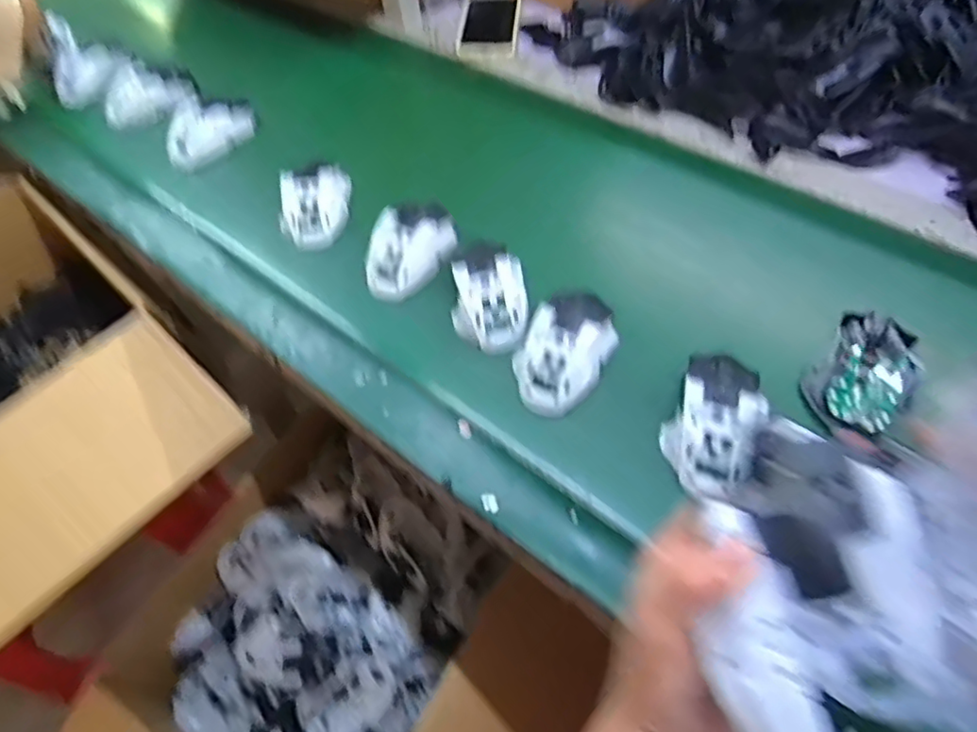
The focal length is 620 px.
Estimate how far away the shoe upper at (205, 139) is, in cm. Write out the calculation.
Endpoints: (166, 149), (251, 106)
Actual size ≈ 11.4 cm
Apparent size = √((251 − 166)² + (149 − 106)²) = 95 px
Distance = focal length × actual size ÷ apparent size = 620 × 11.4 ÷ 95 = 74.4 cm
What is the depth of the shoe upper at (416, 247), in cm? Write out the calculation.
Endpoints: (402, 204), (402, 301)
Actual size ≈ 9.4 cm
Apparent size = 301 − 204 = 97 px
Distance = focal length × actual size ÷ apparent size = 620 × 9.4 ÷ 97 = 60.1 cm
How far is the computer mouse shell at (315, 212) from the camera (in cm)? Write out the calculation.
Endpoints: (314, 163), (314, 251)
Actual size ≈ 9.0 cm
Apparent size = 251 − 163 = 88 px
Distance = focal length × actual size ÷ apparent size = 620 × 9.0 ÷ 88 = 63.4 cm
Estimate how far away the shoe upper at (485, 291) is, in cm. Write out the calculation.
Endpoints: (490, 242), (490, 354)
Actual size ≈ 9.9 cm
Apparent size = 354 − 242 = 112 px
Distance = focal length × actual size ÷ apparent size = 620 × 9.9 ÷ 112 = 54.8 cm
